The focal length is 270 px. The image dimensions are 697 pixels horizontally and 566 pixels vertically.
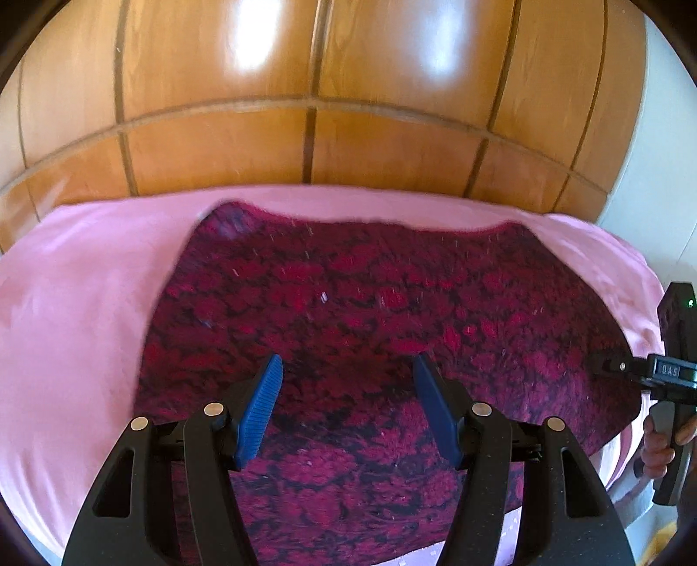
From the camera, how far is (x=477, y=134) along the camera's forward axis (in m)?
0.47

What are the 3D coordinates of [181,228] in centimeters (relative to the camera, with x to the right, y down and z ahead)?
(-22.3, -8.3, 30.5)

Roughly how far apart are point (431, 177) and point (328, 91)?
0.952ft

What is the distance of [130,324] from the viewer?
7.32 inches

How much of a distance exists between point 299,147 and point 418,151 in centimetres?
24.3

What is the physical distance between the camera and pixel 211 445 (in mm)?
55

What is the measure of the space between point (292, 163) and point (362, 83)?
0.669 feet

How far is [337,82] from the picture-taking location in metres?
0.37

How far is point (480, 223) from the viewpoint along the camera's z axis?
16.59 inches

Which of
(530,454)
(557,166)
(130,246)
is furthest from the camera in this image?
(557,166)

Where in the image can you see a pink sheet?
(78, 304)

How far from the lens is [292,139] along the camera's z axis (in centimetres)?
43.2

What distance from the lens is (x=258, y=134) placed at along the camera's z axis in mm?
409

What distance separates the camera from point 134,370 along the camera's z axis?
15.5 centimetres

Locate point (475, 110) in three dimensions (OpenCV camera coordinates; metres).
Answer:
(0.270, -0.382, 0.431)

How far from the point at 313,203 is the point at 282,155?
0.15 m

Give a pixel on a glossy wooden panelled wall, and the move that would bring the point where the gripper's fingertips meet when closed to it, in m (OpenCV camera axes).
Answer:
(327, 109), offset (-0.037, -0.360, 0.273)

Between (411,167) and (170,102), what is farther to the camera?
(411,167)

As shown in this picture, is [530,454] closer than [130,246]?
Yes
